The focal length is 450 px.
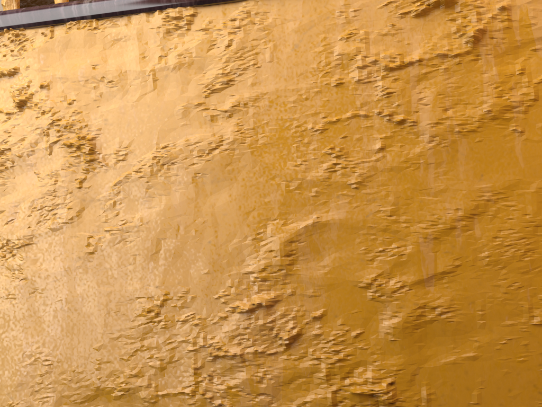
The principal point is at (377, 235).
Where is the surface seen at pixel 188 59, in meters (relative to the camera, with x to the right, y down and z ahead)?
(-0.44, -0.40, 1.02)

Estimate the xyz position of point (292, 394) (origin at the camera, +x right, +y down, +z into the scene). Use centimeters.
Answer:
(-18, 34, 98)

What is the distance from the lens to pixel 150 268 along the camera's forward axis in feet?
3.33

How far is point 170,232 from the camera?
1011mm

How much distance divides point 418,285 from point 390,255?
89 millimetres

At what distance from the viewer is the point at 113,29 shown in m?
1.03

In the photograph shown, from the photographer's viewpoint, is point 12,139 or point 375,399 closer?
point 375,399

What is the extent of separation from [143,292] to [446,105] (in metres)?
0.78

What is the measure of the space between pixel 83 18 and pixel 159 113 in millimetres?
286

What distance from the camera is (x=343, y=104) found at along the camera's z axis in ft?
3.23

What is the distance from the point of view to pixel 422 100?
968 millimetres

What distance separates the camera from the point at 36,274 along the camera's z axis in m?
1.03

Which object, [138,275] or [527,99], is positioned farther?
[138,275]

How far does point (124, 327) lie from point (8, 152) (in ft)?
1.63

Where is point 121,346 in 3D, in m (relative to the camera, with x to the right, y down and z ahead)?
(-0.58, 0.25, 1.01)

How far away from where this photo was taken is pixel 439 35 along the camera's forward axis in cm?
97

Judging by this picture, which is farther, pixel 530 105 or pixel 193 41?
pixel 193 41

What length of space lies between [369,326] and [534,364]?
355 millimetres

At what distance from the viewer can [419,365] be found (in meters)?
0.96

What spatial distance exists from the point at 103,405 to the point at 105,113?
0.66 m

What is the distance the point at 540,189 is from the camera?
37.1 inches
